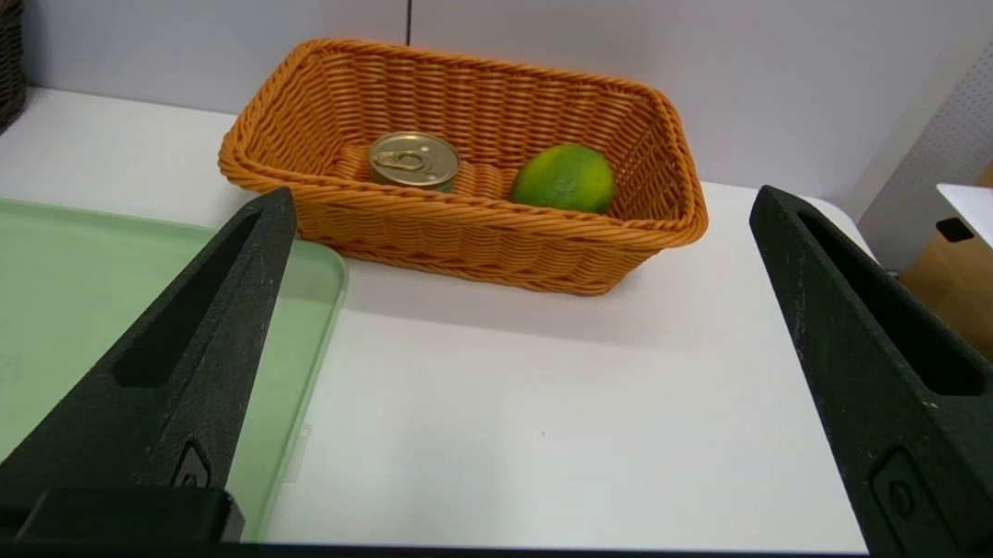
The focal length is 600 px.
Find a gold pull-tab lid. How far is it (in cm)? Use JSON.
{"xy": [413, 159], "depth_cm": 43.8}
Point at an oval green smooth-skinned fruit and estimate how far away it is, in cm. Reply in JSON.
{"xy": [564, 176], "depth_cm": 40.4}
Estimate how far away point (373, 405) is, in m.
0.343
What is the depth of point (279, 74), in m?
0.431
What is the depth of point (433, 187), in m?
0.419
